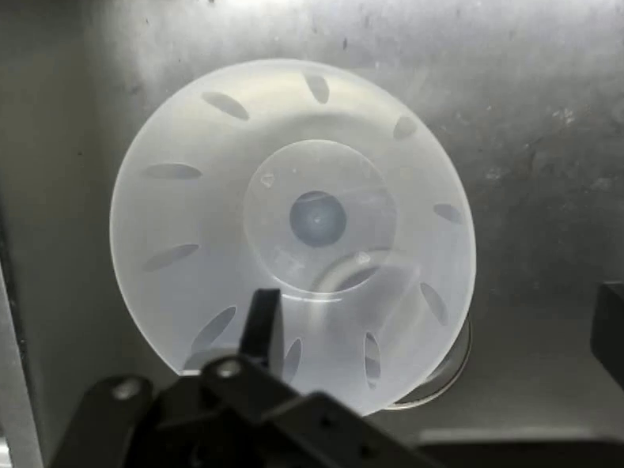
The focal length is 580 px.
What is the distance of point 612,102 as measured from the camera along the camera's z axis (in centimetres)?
32.4

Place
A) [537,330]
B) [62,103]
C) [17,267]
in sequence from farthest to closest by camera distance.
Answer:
[537,330], [62,103], [17,267]

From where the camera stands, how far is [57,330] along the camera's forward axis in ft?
1.073

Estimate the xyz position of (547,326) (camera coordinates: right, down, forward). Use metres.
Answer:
(0.149, 0.059, 0.360)

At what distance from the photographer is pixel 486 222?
0.357 meters

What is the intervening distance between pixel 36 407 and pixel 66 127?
6.18 inches

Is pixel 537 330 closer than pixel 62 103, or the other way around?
pixel 62 103

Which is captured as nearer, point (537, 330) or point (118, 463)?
point (118, 463)

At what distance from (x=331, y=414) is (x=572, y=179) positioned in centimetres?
29.6

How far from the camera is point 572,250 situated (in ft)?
1.137

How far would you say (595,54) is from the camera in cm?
32.1

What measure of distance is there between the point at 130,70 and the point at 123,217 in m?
0.174

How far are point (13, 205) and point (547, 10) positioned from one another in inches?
12.12

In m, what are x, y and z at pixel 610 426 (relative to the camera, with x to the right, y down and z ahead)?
(0.192, 0.124, 0.364)

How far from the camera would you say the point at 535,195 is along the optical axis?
346mm

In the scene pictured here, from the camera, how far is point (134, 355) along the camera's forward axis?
1.250ft

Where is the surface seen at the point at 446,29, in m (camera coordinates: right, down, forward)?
(0.079, -0.120, 0.338)

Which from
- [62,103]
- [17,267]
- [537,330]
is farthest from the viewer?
[537,330]

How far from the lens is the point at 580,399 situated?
365 mm

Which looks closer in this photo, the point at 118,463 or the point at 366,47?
the point at 118,463

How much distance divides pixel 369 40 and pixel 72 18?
17.5 centimetres

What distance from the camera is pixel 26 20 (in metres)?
0.308

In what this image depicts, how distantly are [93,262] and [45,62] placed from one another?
11.7 cm
